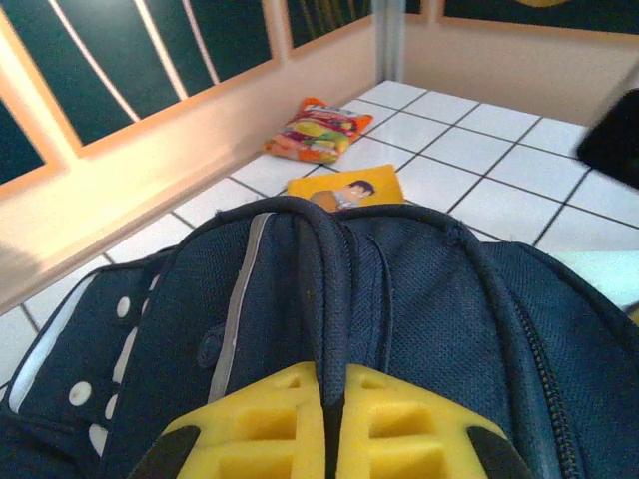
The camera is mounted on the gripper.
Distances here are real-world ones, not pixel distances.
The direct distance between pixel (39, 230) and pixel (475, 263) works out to 51 cm.
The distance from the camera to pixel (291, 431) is 7 cm.
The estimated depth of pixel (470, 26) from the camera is 66 cm.
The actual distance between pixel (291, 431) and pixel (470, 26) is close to 76 cm.
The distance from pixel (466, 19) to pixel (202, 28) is 44 cm.
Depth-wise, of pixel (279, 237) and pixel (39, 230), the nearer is pixel (279, 237).
